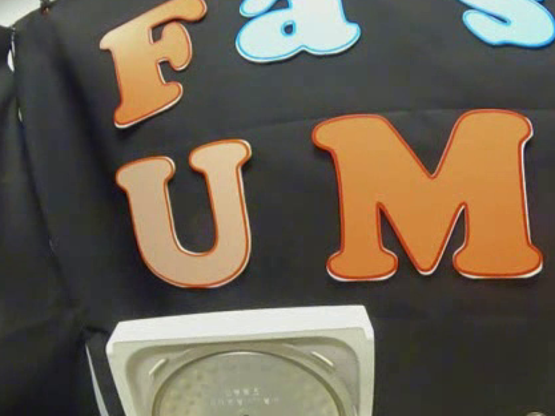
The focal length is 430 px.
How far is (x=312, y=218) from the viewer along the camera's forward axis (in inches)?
27.80

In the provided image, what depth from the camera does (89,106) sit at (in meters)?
0.91

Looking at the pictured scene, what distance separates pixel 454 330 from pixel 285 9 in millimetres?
700

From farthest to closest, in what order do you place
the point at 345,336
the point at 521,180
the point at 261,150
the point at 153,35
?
the point at 153,35 > the point at 261,150 > the point at 521,180 > the point at 345,336

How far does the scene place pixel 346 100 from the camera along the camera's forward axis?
68.1 centimetres

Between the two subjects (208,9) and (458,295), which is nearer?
(458,295)

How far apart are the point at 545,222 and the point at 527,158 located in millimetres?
113

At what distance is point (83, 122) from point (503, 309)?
0.98 meters

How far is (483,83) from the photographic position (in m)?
0.60

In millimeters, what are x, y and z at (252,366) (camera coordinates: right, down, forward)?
(-20, 146, 324)

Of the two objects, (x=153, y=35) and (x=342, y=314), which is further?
(x=153, y=35)

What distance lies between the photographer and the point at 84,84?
916 mm

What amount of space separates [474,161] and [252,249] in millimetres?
414

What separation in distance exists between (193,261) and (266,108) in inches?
14.06

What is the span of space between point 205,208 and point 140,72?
38.0 centimetres

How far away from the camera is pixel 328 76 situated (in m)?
0.69

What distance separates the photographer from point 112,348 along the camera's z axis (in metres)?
0.32

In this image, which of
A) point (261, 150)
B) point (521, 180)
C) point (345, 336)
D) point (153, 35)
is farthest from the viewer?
point (153, 35)

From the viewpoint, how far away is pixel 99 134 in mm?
904

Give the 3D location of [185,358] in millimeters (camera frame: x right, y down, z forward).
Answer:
(-77, 140, 326)

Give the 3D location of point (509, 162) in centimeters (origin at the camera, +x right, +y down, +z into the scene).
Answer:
(35.0, -10.1, 58.5)

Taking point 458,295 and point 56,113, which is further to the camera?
point 56,113

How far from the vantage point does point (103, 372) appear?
0.93m
